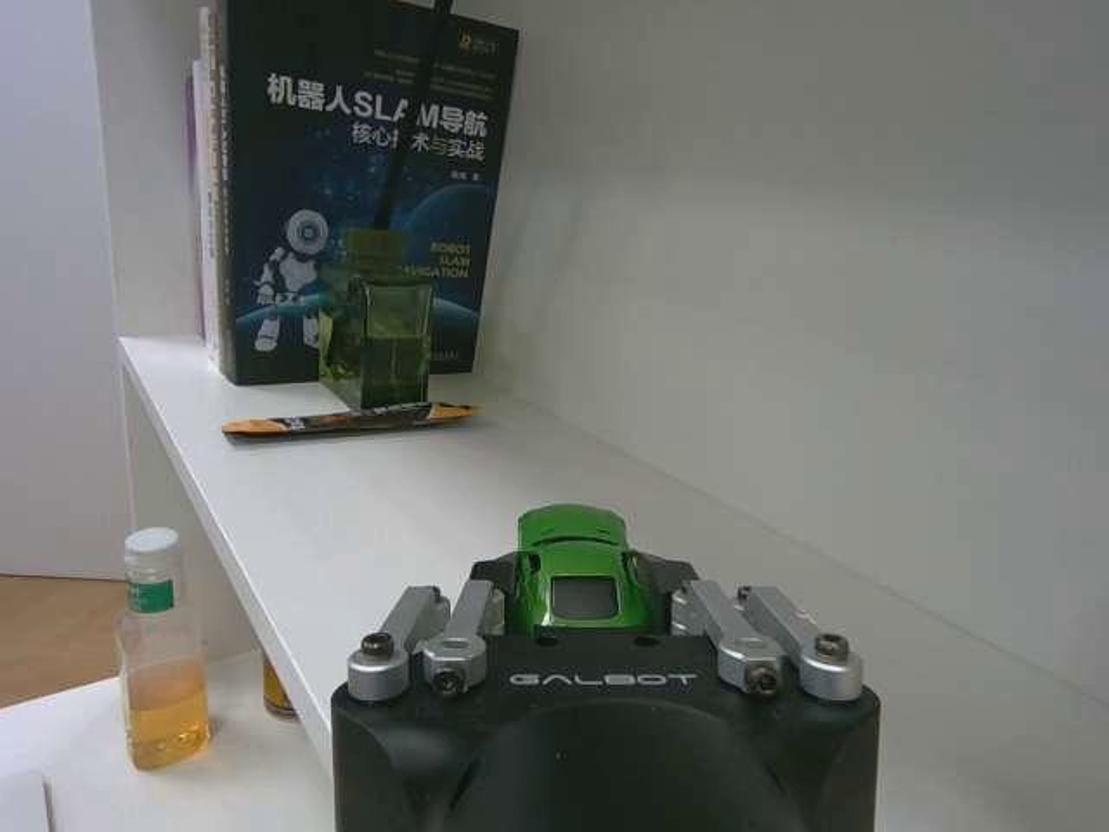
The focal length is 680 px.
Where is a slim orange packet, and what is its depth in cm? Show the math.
Position in the image: (349, 422)
Opposite edges: (224, 433), (469, 411)
Apparent size = sqrt((469 - 224)**2 + (433 - 411)**2) = 246 px
Physical size ~ 14.6 cm
Distance from the camera = focal length * physical size / apparent size = 680 * 14.6 / 246 = 40.4 cm
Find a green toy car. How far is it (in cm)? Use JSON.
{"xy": [586, 569], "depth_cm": 18.8}
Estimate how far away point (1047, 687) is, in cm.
25.1
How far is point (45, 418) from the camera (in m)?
1.799
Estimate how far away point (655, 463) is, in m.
0.415
